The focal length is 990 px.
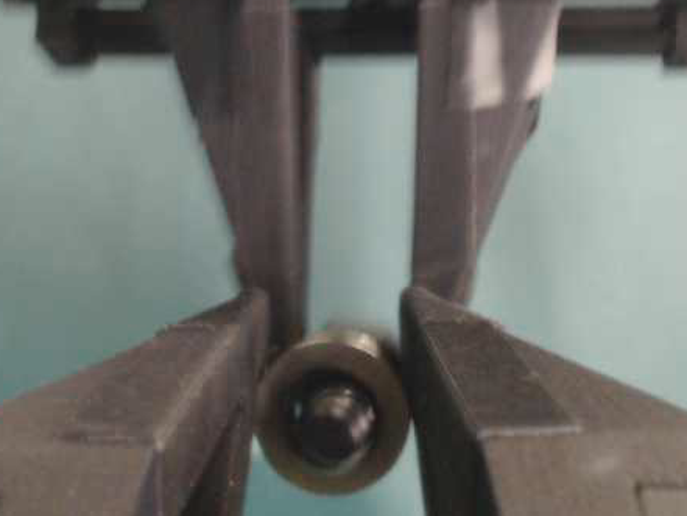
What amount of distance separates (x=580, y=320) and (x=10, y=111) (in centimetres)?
19.7

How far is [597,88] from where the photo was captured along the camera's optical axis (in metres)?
0.362

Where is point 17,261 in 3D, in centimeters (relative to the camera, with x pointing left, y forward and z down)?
(9.7, 29.7, 0.1)

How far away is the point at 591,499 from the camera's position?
0.076 meters

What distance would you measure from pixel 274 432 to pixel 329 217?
15.8cm

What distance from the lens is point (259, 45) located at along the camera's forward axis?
0.147 metres

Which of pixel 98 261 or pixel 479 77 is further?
pixel 98 261

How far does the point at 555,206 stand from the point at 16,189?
173mm

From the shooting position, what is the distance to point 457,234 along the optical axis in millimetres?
149

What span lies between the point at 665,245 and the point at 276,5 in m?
0.211

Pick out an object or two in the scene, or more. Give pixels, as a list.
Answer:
- washer (334, 412)

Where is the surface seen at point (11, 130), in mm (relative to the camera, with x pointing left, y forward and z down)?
(108, 325, -42)

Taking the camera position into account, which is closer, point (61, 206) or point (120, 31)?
point (120, 31)

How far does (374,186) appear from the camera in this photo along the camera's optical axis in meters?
0.319

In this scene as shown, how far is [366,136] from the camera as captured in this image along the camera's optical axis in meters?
0.332

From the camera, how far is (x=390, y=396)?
15.5 cm

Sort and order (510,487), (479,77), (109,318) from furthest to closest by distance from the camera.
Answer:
1. (109,318)
2. (479,77)
3. (510,487)

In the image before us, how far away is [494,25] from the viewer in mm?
146
